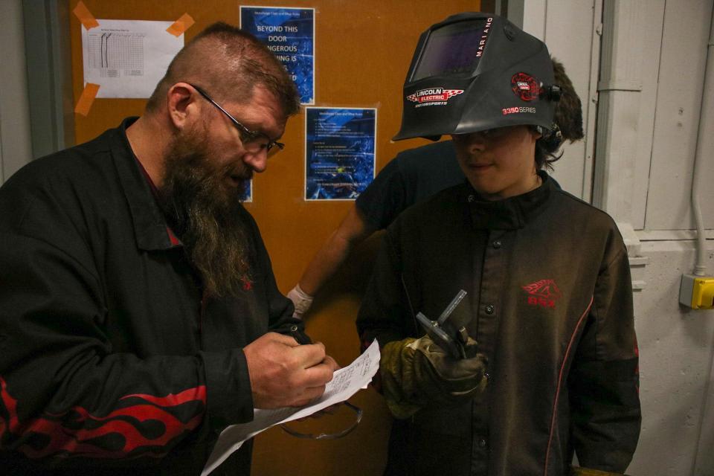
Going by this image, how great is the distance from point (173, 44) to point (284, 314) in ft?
3.78

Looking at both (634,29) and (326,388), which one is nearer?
(326,388)

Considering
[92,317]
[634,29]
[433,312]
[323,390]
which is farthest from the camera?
[634,29]

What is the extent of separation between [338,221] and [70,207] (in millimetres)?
1225

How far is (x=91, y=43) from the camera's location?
1832 mm

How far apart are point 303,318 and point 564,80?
1.33 meters

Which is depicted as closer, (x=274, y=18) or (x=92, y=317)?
(x=92, y=317)

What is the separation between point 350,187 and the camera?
6.77ft

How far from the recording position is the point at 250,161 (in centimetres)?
123

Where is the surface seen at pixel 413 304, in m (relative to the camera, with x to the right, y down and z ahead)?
(0.15, 0.18, 1.32)

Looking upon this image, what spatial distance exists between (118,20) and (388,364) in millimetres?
1611

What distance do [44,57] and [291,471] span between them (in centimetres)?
189

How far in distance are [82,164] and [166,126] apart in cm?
20

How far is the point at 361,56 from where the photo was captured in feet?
6.46

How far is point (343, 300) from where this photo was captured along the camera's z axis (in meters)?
2.11

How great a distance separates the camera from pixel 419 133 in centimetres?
109

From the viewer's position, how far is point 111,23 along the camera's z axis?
183 cm

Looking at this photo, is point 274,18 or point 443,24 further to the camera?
point 274,18

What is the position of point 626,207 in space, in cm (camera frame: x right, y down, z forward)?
(105, -12, 192)

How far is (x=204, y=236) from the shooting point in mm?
1158

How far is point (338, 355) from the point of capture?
2137 millimetres

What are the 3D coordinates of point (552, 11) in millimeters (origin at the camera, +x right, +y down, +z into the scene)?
(740, -855, 1851)

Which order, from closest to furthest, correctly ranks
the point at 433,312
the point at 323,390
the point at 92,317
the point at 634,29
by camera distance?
1. the point at 92,317
2. the point at 323,390
3. the point at 433,312
4. the point at 634,29
